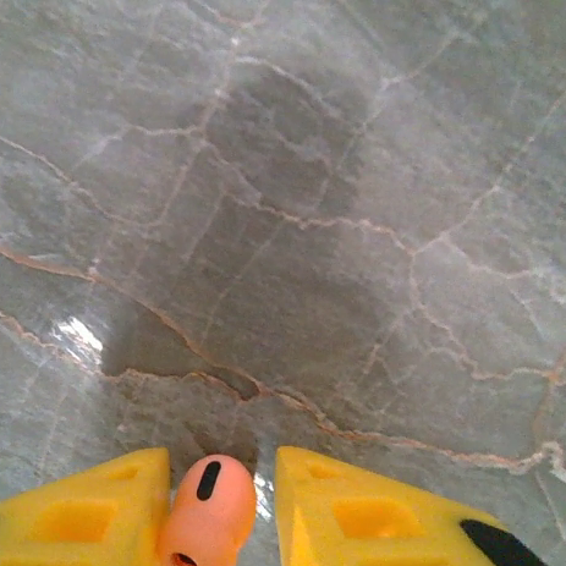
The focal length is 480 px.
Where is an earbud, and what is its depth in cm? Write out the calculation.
Location: (207, 528)
Endpoints: (173, 507), (247, 537)
Span in the image = sqrt((247 - 173)^2 + (537 - 507)^2) = 80 px
Real span ≈ 1.3 cm
Depth = focal length * real span / span in the image = 480 * 1.3 / 80 = 7.8 cm
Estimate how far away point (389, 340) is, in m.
0.084
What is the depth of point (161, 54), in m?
0.075
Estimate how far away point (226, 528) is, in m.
0.077
